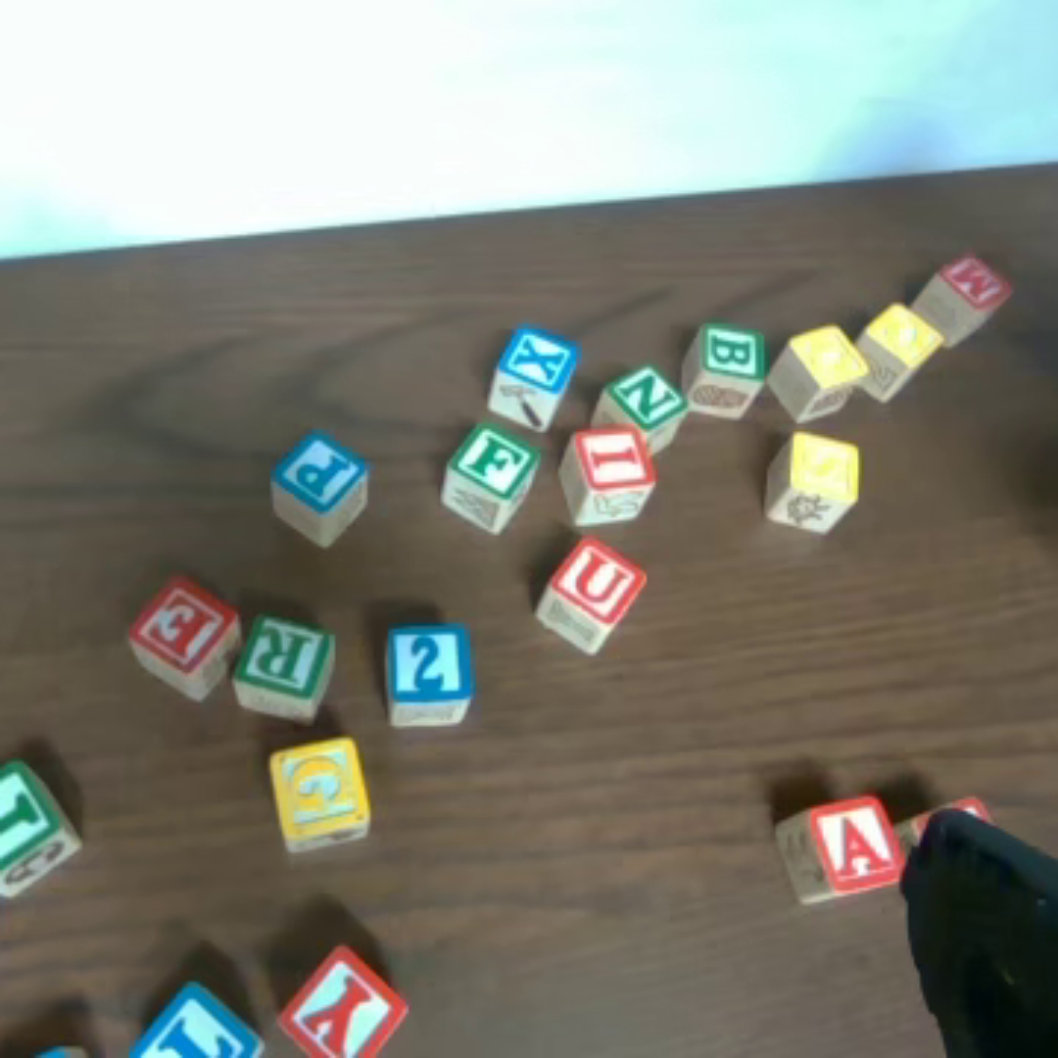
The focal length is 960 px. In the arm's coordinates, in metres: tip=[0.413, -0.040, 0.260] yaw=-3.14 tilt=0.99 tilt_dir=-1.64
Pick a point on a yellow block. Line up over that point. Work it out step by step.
Yellow block: pixel (321, 792)
Going straight down, the gripper lands at: (352, 1013)
Gap right in the image ~ -0.015 m
Gap up in the image ~ 0.068 m
Image right, in the arm's axes = (cos(yaw), sin(yaw)) = (cos(-3.14), sin(-3.14)) = (-1.000, -0.002)
Image up, in the arm's axes = (-sin(yaw), cos(yaw)) = (0.002, -1.000)
Move = gap right * image right + gap up * image up = -0.015 * (-1.000, -0.002) + 0.068 * (0.002, -1.000) = (0.015, -0.068) m
Target = tip + move = (0.413, -0.040) + (0.015, -0.068) = (0.428, -0.108) m
Length of the move = sqrt(0.015**2 + (-0.068)**2) = 0.070 m
Lined up already (within 0.02 m)? 0.070 >= 0.02, so no
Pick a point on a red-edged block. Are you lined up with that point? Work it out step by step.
Red-edged block: pixel (183, 636)
Going straight down, the gripper lands at: (352, 1013)
Gap right in the image ~ -0.069 m
Gap up in the image ~ 0.123 m
Image right, in the arm's axes = (cos(yaw), sin(yaw)) = (cos(-3.14), sin(-3.14)) = (-1.000, -0.002)
Image up, in the arm's axes = (-sin(yaw), cos(yaw)) = (0.002, -1.000)
Move = gap right * image right + gap up * image up = -0.069 * (-1.000, -0.002) + 0.123 * (0.002, -1.000) = (0.069, -0.123) m
Target = tip + move = (0.413, -0.040) + (0.069, -0.123) = (0.482, -0.163) m
Length of the move = sqrt(0.069**2 + (-0.123)**2) = 0.141 m
Lined up (within 0.02 m)? 0.141 >= 0.02, so no
